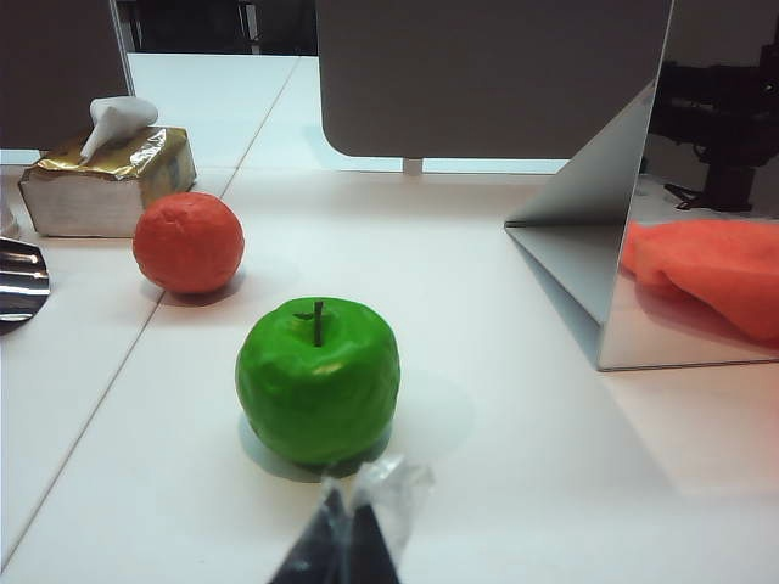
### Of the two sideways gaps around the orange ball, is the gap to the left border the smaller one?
Yes.

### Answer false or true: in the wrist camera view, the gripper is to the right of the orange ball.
True.

